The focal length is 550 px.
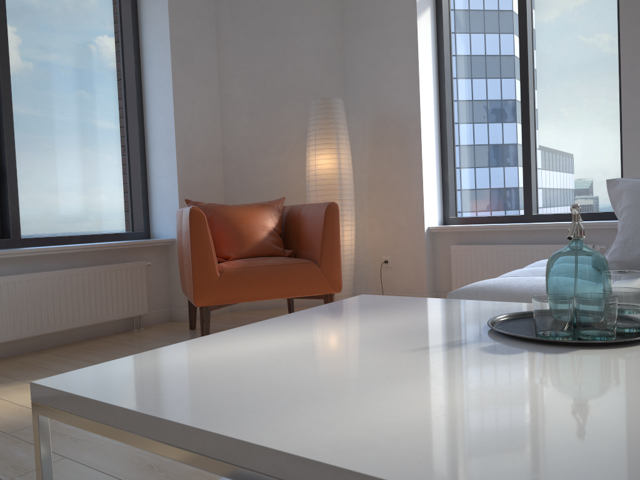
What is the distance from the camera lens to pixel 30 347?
10.6 feet

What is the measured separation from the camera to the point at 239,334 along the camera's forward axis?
1274 mm

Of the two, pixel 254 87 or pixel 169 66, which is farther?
pixel 254 87

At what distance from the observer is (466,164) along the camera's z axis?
4.35 m

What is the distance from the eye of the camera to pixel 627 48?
3.26 m

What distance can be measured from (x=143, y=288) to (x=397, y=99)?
2.29 metres

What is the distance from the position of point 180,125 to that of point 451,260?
7.14 ft

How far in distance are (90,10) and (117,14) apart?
8.4 inches

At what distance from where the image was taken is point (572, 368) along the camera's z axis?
34.9 inches

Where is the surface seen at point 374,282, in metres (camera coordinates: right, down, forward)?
(0.43, 0.34, 4.37)

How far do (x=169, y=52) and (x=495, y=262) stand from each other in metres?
2.72

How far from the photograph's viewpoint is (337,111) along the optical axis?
12.9 feet

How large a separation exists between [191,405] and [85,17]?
386 centimetres

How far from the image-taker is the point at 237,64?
4.29 m

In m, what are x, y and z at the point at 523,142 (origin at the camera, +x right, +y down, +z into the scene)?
(1.46, -0.70, 3.97)

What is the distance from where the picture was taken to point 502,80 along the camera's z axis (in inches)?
164

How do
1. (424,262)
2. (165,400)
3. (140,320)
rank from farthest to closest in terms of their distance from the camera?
(424,262), (140,320), (165,400)

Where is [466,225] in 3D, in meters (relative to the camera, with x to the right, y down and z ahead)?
(1.07, -0.11, 4.06)

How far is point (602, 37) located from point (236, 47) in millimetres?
2611

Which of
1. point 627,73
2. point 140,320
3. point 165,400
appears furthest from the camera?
point 140,320

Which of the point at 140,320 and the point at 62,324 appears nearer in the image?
the point at 62,324

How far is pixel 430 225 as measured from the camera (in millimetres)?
4178

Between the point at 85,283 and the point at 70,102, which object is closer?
the point at 85,283
